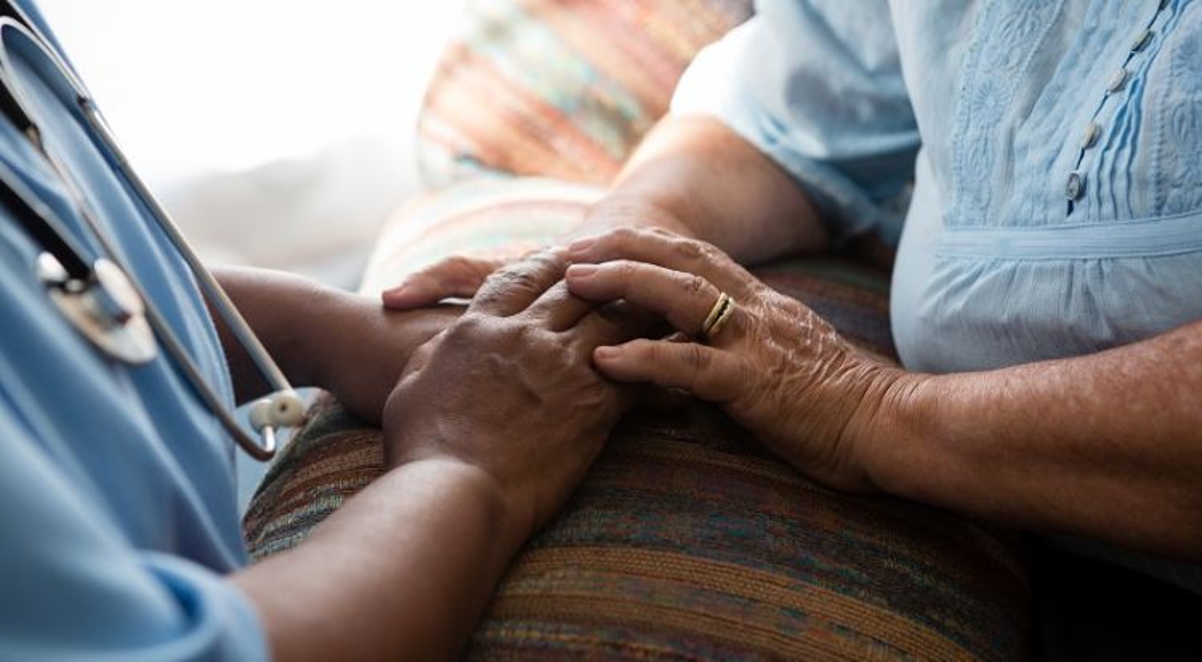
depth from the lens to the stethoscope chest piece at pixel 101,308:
62.7 cm
